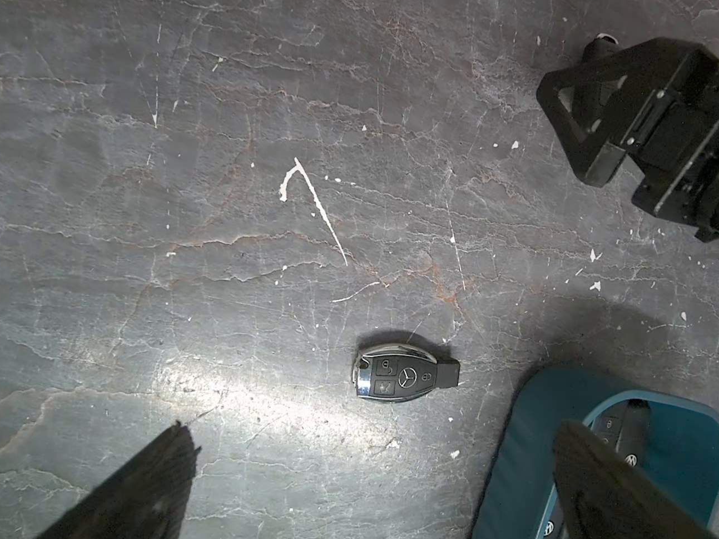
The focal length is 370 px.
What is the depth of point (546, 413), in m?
0.253
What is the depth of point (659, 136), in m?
0.179
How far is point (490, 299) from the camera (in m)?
0.276
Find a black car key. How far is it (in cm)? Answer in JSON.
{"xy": [398, 372], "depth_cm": 24.3}
